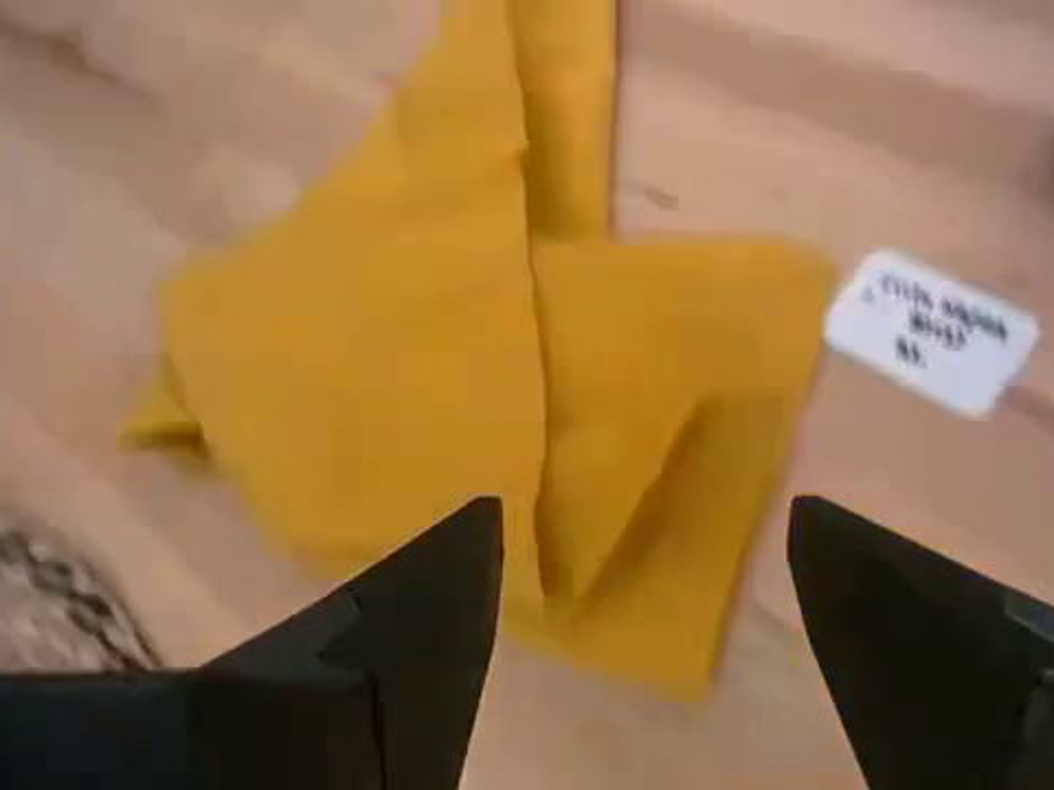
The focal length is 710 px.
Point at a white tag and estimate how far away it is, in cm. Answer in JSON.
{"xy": [929, 330], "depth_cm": 19.8}
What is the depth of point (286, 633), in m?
0.06
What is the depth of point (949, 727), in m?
0.07
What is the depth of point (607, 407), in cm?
20.6
